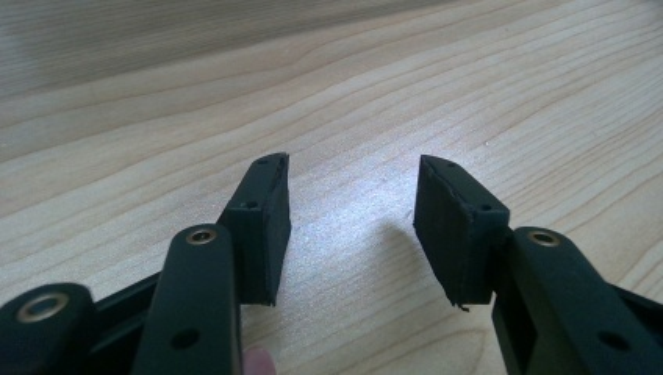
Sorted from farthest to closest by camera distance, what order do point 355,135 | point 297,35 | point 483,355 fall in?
point 297,35 → point 355,135 → point 483,355

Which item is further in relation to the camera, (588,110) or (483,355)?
(588,110)

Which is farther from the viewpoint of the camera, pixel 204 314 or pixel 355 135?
pixel 355 135

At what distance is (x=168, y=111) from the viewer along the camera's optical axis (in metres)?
0.124

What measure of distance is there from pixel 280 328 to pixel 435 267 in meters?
0.046

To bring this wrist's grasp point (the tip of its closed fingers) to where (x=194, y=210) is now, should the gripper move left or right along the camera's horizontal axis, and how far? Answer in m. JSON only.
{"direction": "left", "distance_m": 0.053}

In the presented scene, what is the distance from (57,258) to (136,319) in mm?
52

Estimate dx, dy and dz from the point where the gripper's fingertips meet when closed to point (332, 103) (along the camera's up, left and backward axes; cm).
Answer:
(3.6, 1.0, -2.5)

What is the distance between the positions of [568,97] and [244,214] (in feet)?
0.540

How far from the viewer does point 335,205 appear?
0.115 meters

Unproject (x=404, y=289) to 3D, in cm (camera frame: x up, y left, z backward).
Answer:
(-3.2, -2.2, -10.5)

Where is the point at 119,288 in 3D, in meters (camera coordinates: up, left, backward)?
(-0.028, 0.059, -0.094)

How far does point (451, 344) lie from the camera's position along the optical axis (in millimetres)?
99

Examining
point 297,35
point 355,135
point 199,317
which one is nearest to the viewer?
point 199,317

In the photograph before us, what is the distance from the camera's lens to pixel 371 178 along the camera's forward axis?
4.82 inches

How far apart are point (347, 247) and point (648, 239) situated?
0.377 ft

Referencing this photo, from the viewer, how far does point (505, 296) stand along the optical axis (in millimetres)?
70

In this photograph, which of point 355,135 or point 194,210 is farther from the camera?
point 355,135

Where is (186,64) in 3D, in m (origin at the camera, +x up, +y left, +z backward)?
(0.050, 0.058, -0.136)

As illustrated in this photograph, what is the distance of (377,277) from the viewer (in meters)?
0.106

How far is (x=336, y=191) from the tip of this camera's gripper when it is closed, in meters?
0.010

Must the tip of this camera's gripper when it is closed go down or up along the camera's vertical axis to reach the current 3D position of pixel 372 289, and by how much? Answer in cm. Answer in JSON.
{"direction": "down", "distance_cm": 2.9}

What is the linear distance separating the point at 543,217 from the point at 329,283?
0.276ft

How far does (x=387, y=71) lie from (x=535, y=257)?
10.9 cm

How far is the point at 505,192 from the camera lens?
12.8 centimetres

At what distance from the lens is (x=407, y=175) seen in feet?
0.411

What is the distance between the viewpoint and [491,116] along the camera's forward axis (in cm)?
14.6
